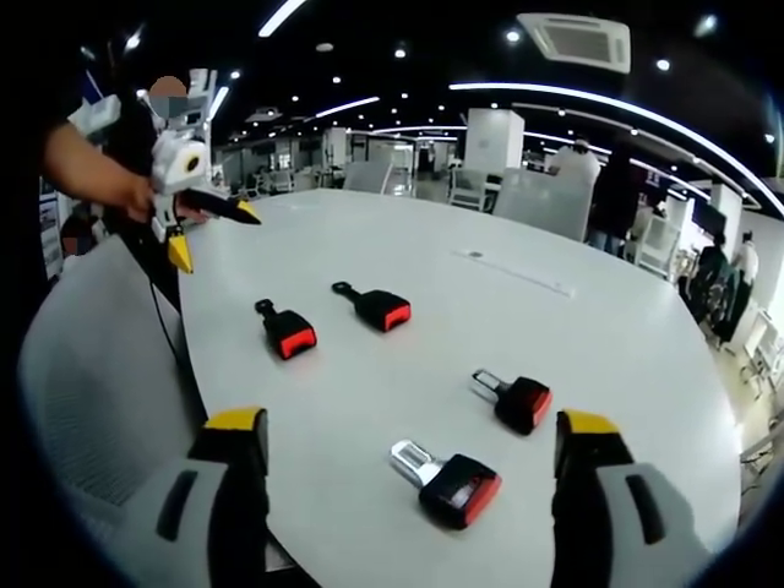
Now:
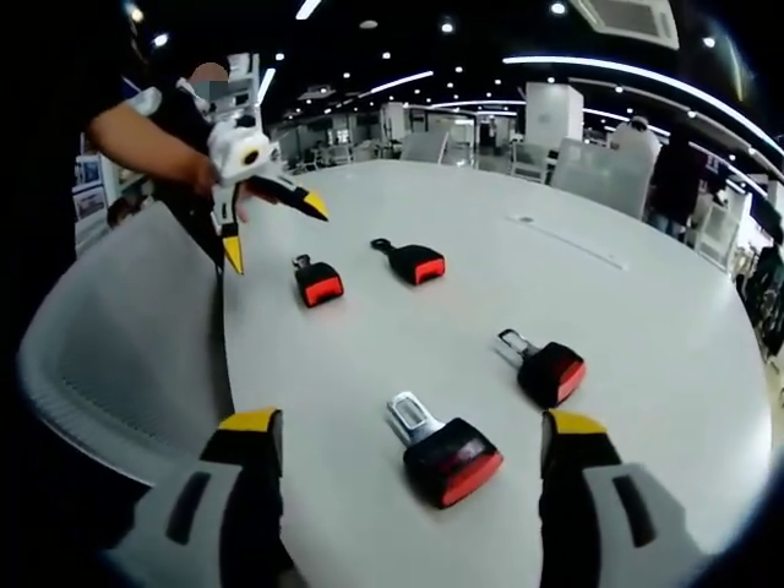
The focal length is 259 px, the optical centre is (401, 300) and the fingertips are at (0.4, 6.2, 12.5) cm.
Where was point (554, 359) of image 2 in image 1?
[525, 392]
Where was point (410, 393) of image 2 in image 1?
[409, 441]
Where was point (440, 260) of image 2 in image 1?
[407, 306]
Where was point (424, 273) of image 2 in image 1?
[393, 320]
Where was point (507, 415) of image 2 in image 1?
[493, 446]
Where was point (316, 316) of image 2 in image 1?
[293, 368]
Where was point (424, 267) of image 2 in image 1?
[393, 314]
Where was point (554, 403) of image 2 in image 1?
[530, 429]
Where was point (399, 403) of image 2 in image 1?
[401, 450]
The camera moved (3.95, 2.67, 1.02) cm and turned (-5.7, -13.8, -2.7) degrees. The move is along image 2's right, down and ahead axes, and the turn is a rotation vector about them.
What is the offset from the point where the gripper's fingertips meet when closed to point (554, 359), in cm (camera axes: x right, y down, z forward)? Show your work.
Match in image 1: (525, 392)
Lens distortion: significant, but it mostly cancels in the depth
Corrected for the turn = (525, 392) rotated by (5.7, 13.8, 2.7) degrees = (602, 384)
Parallax in x = 602 − 554 = 48 px
Pixels from centre = 602 − 401 = 201 px
Depth = (focal length × move right − pixels from centre × move ahead) ÷ parallax = (259 × 3.95 − 201 × 1.02) ÷ 48 = (1023.05 − 205.02) ÷ 48 = 818.03 ÷ 48 = 17.0 cm
Right of the camera ≈ 11.7 cm
Down from the camera ≈ 4.5 cm
From the fingertips = (right, down, depth) − fingertips = (11.7, 4.5, 17.0) − (0.4, 6.2, 12.5) = (11.3, -1.7, 4.5) cm
Between the fingers? no
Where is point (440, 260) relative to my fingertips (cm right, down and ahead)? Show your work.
Match in image 1: (407, 306)
Lens distortion: small
Corrected for the turn = (407, 306) rotated by (5.7, 13.8, 2.7) degrees = (471, 282)
Parallax in x = 471 − 440 = 31 px
Pixels from centre = 471 − 401 = 70 px
Depth = (focal length × move right − pixels from centre × move ahead) ÷ parallax = (259 × 3.95 − 70 × 1.02) ÷ 31 = (1023.05 − 71.4) ÷ 31 = 951.65 ÷ 31 = 30.7 cm
Right of the camera = (x − centre x) × depth ÷ focal length = (440 − 401) × 30.7 ÷ 259 = 4.6 cm
Down from the camera = (y − centre y) × depth ÷ focal length = (260 − 300) × 30.7 ÷ 259 = -4.7 cm
From the fingertips = (right, down, depth) − fingertips = (4.6, -4.7, 30.7) − (0.4, 6.2, 12.5) = (4.2, -10.9, 18.2) cm
Between the fingers? no
